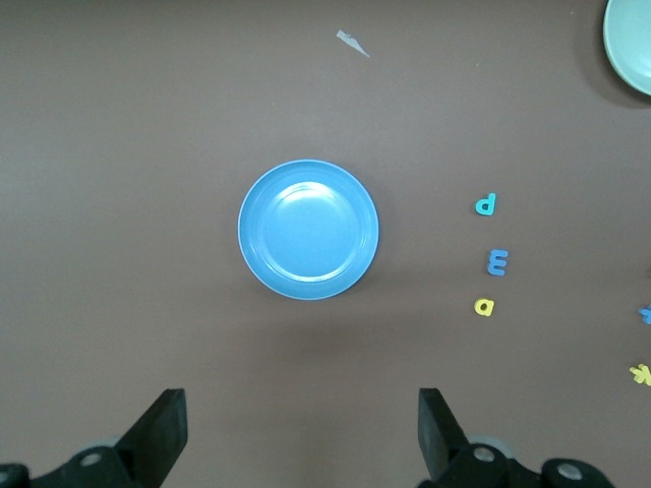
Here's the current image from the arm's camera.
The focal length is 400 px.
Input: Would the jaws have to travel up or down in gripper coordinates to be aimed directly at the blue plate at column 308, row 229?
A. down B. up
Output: B. up
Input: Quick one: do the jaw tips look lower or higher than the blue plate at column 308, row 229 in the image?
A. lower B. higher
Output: A. lower
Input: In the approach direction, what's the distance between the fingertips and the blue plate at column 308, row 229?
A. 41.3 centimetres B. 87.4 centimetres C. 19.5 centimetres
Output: A. 41.3 centimetres
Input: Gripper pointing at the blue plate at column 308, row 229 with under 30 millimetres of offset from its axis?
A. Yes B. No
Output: B. No
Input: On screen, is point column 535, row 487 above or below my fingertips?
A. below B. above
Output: A. below
